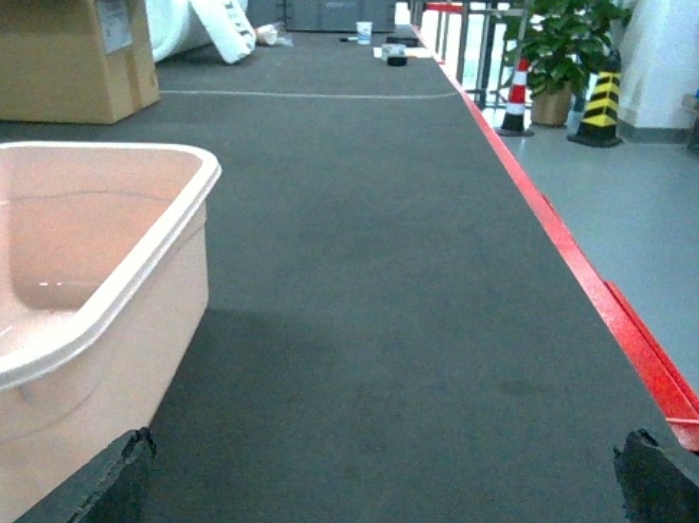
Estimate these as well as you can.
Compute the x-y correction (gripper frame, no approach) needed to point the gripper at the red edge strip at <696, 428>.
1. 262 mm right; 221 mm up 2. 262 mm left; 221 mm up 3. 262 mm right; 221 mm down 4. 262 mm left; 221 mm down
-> 3
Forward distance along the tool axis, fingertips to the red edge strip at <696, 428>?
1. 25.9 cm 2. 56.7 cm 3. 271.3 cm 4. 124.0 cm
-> 1
